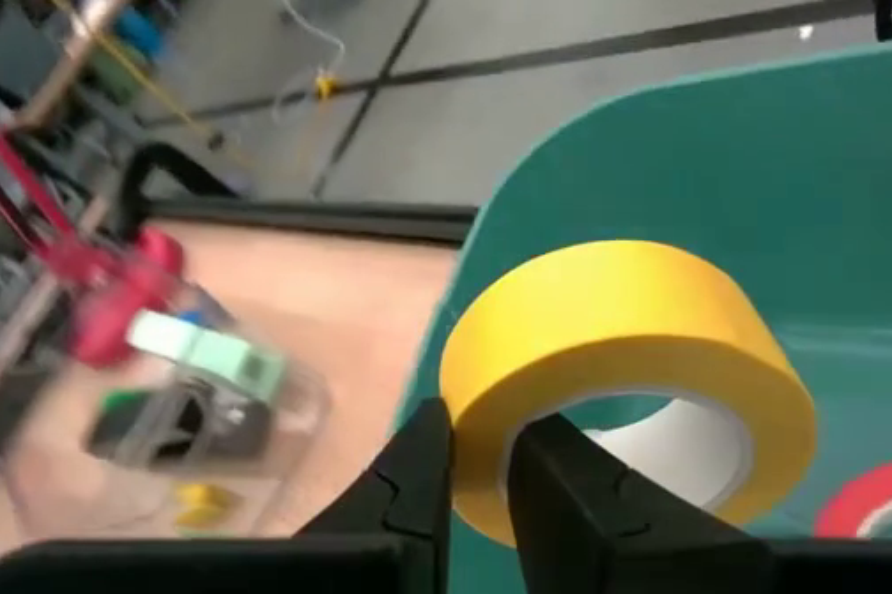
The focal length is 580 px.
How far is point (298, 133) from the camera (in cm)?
241.7
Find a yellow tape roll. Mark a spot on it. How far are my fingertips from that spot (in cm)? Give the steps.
Where the fingertips would meet: at (475, 419), depth ≈ 10.9 cm
Yellow tape roll: at (616, 319), depth ≈ 8.2 cm
Forward = object depth - fingertip depth = 8.2 - 10.9 = -2.7 cm
Right of the fingertips ≈ 1.8 cm
Down from the fingertips ≈ -1.9 cm
Distance = √(forward² + right² + down²) = √((-2.7)² + 1.8² + (-1.9)²) = 3.8 cm
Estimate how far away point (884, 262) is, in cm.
19.5
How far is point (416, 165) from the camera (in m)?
1.863
